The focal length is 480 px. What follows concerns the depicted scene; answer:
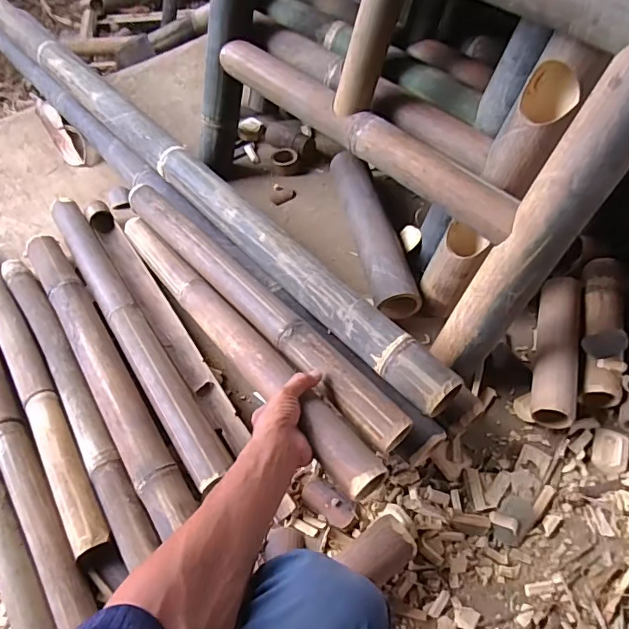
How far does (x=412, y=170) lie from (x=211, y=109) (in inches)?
17.62

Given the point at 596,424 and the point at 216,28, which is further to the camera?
the point at 216,28

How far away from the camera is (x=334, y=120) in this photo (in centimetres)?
73.5

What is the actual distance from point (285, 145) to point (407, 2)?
1.098 feet

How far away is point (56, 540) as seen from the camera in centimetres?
55.4

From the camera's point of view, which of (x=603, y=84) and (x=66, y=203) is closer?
(x=603, y=84)

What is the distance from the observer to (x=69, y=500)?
0.584 meters

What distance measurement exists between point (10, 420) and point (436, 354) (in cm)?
62.9

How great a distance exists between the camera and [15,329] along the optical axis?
74.1 centimetres

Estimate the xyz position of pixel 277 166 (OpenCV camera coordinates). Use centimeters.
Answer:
(-7.7, -30.0, 100.1)

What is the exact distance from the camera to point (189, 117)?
1.133 meters

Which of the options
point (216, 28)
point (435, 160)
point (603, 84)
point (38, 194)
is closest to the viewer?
point (603, 84)

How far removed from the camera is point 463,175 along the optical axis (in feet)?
2.067

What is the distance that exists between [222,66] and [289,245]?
0.367m

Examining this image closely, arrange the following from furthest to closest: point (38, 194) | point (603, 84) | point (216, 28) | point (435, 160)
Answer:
point (38, 194), point (216, 28), point (435, 160), point (603, 84)

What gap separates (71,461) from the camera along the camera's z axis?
612 millimetres

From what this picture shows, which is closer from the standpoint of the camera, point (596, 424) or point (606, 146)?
point (606, 146)

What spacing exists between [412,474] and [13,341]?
25.25 inches

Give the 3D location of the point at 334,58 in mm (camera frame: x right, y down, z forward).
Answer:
(29, -412, 811)

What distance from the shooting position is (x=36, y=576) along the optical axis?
0.535 meters

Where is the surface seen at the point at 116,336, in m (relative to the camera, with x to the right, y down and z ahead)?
(-0.315, 0.034, 0.738)

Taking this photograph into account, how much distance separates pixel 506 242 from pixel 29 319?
0.721 m

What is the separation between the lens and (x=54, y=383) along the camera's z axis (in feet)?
2.255
